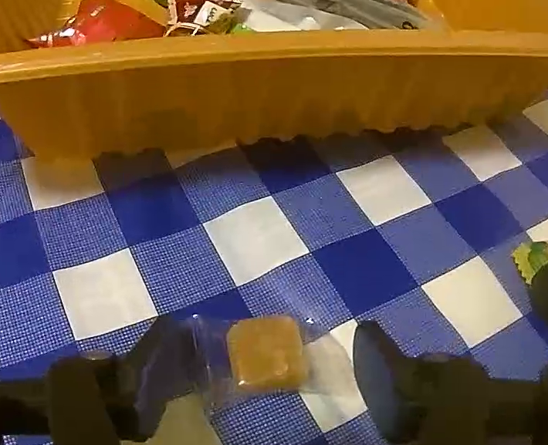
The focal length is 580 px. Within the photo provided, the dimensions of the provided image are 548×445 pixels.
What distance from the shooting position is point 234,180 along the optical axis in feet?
0.698

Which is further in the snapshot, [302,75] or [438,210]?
[438,210]

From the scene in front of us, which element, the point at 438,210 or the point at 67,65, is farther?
the point at 438,210

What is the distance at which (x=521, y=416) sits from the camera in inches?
3.34

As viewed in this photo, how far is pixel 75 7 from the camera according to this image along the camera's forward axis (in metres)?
0.280

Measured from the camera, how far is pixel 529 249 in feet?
0.633

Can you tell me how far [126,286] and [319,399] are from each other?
0.071m

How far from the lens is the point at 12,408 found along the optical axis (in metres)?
0.084

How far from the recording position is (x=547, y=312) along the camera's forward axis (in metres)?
0.179

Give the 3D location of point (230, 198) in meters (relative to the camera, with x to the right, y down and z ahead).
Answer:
(-0.016, -0.009, 0.208)

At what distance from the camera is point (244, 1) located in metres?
0.242

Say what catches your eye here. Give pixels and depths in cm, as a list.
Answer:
- orange tray (270,90): 19.2 cm

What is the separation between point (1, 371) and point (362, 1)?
205 mm

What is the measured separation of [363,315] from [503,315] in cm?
5.0

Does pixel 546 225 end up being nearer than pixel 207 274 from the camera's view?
No

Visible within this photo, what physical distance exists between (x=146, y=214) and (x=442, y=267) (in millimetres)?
106

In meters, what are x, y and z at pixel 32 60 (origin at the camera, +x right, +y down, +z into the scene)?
(-0.067, -0.044, 0.146)

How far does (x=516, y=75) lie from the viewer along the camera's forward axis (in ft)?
0.688
